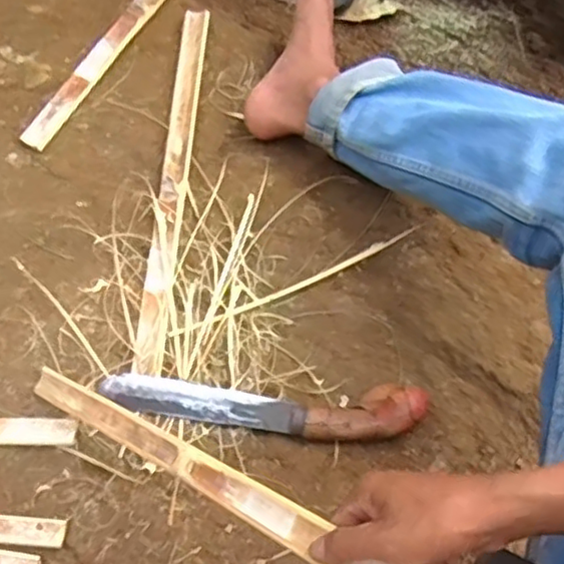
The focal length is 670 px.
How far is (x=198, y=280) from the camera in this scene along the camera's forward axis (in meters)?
0.753

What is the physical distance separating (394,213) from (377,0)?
15.08 inches

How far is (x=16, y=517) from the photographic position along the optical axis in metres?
0.687

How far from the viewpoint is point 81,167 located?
2.750 ft

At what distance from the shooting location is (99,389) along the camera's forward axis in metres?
0.728

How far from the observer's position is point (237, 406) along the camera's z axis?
2.319 feet

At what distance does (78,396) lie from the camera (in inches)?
26.54

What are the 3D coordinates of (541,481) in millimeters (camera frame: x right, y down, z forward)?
(156, 120, 387)

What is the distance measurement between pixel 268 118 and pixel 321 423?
14.11 inches

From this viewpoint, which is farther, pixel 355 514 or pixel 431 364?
pixel 431 364

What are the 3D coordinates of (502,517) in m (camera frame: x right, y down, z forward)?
(0.131, 0.140, 0.382)

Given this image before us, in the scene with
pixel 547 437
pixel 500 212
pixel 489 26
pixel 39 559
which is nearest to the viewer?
pixel 547 437

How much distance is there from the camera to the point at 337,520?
1.461 feet

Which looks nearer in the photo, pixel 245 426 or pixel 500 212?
pixel 500 212

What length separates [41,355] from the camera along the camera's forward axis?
74.2 cm

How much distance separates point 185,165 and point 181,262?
0.130 meters

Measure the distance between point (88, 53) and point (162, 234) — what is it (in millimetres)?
281

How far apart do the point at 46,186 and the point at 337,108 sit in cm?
36.3

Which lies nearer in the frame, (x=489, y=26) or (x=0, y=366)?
(x=0, y=366)

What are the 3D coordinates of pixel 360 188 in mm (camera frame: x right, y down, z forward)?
(94, -110, 799)

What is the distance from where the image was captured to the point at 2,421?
0.715m

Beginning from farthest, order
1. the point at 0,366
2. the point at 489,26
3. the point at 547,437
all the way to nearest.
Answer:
the point at 489,26 > the point at 0,366 > the point at 547,437

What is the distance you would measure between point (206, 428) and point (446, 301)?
11.88 inches
